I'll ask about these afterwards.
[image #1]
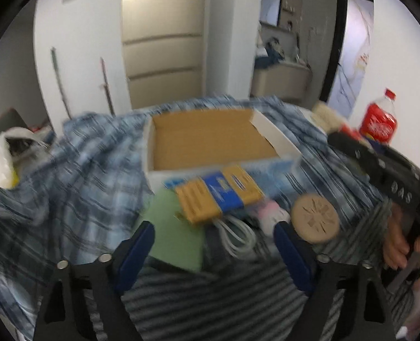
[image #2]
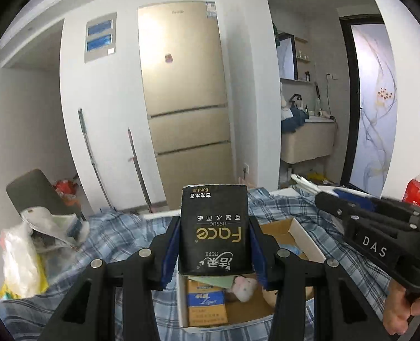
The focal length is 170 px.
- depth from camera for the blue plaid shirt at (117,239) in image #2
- ~330 millimetres.
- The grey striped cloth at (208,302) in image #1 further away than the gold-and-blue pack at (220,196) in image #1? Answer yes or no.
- No.
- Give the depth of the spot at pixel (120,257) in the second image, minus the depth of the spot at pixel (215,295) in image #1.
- 164 millimetres.
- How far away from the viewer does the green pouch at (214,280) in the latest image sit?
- ~226 millimetres.
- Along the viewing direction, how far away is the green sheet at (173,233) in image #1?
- ~163 millimetres.
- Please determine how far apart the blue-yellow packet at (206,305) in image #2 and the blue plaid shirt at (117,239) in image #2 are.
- ~255 millimetres.
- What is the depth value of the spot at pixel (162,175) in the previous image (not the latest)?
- ~205 millimetres.
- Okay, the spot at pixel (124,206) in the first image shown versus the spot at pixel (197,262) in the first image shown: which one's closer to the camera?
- The spot at pixel (197,262) in the first image shown.
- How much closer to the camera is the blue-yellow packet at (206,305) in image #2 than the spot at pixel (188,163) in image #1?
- 91 millimetres.
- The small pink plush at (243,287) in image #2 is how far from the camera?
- ~210 millimetres.
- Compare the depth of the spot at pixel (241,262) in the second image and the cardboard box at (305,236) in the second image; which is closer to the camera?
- The spot at pixel (241,262) in the second image.
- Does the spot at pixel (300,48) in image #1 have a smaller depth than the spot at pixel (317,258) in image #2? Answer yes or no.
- No.
